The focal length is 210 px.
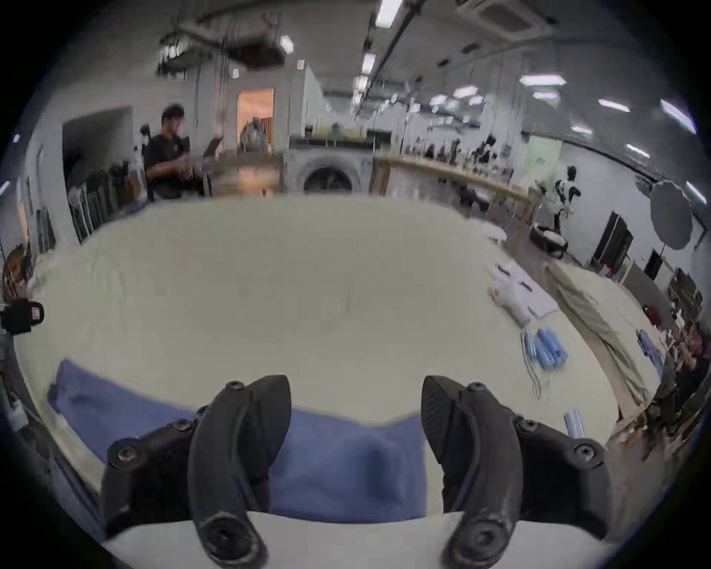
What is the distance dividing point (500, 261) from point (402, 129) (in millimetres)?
7865

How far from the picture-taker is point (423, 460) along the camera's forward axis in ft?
0.57

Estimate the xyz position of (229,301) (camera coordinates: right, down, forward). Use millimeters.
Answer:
(-231, 31, 342)

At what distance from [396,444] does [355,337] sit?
16.6 cm

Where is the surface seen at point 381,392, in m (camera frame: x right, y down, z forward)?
(0.033, 0.139, 0.249)

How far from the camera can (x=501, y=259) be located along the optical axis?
587 millimetres

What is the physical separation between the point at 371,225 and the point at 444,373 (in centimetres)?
51.7

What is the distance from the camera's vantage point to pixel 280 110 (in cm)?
433.5

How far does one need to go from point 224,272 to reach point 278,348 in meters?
0.24

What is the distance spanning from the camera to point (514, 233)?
117.91 inches

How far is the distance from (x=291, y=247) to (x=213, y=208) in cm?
55.1

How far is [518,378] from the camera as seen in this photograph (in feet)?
0.84

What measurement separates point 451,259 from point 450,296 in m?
0.17

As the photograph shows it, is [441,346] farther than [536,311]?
No

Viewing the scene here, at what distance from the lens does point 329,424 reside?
0.21m

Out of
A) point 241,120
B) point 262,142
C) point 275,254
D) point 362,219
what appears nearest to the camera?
point 275,254

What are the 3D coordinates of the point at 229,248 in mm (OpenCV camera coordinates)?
(-325, -93, 478)

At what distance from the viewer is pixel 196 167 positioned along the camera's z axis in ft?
4.11

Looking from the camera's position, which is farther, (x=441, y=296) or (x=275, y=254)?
(x=275, y=254)

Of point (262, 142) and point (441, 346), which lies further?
point (262, 142)

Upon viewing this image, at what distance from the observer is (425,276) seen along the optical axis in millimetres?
459

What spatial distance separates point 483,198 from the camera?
11.205 feet

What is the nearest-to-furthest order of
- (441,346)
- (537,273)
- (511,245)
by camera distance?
1. (441,346)
2. (537,273)
3. (511,245)
